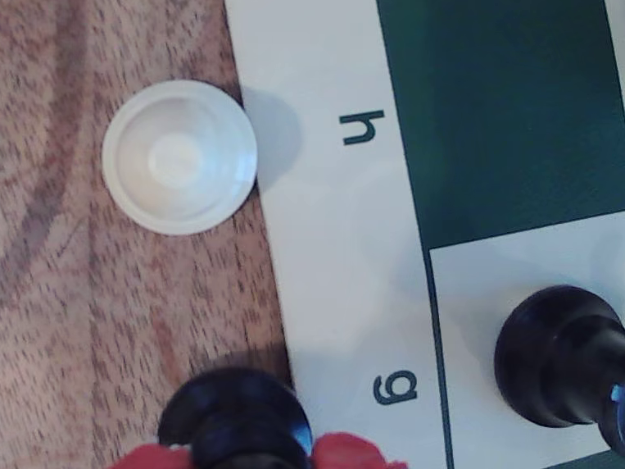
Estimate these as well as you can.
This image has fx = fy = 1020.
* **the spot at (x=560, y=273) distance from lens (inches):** 5.7
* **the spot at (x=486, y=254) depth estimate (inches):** 5.6
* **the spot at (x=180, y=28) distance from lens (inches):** 5.2
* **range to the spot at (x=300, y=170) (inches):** 5.3
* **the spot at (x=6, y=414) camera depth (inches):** 5.3
